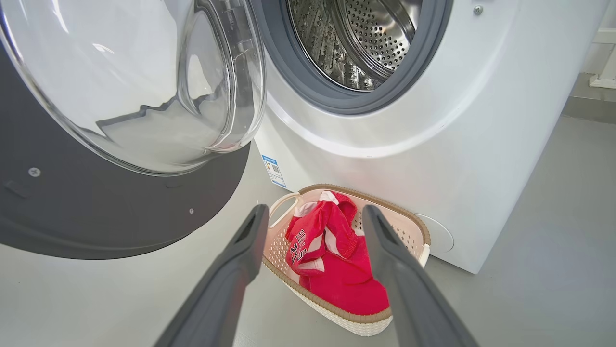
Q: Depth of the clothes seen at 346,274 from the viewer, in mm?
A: 428 millimeters.
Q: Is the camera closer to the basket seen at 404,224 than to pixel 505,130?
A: Nope.
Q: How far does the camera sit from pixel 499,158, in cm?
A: 29.3 centimeters.
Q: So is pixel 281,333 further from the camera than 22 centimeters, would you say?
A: Yep.
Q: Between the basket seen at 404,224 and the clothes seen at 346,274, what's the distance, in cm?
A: 14.2 centimeters.
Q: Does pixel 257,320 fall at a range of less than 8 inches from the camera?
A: Nope.
